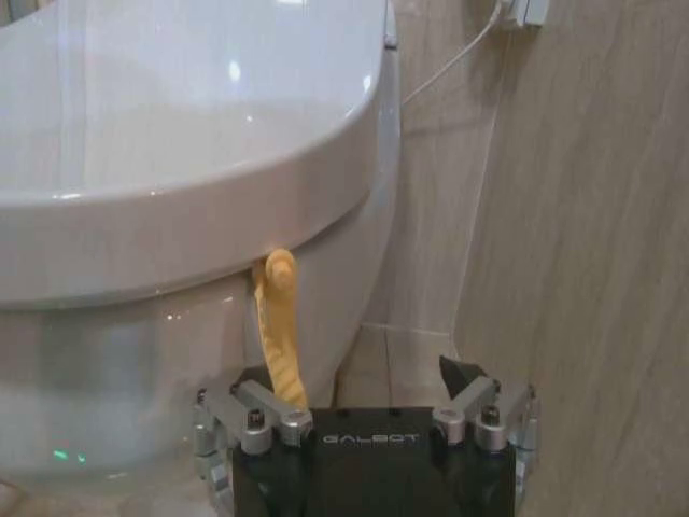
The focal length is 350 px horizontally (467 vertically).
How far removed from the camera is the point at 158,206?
149mm

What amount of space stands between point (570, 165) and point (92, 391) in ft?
1.94

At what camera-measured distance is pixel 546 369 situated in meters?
0.52

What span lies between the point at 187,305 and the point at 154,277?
2.2cm

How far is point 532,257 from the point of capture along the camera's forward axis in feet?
1.95

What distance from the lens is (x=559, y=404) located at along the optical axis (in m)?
0.48

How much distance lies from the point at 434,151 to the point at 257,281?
73.8cm

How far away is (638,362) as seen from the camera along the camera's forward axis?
1.185ft

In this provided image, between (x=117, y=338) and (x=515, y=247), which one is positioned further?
(x=515, y=247)

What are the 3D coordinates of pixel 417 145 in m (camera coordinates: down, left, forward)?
(-0.211, -0.166, 0.841)

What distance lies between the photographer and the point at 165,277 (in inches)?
6.17

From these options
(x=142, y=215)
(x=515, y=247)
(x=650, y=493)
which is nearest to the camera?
(x=142, y=215)

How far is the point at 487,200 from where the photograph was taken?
2.659 ft

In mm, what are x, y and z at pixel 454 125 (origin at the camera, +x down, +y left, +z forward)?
(-242, -251, 819)

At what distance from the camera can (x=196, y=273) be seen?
16.1 cm

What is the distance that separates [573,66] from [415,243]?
0.46 meters

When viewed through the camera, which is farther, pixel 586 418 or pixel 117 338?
pixel 586 418
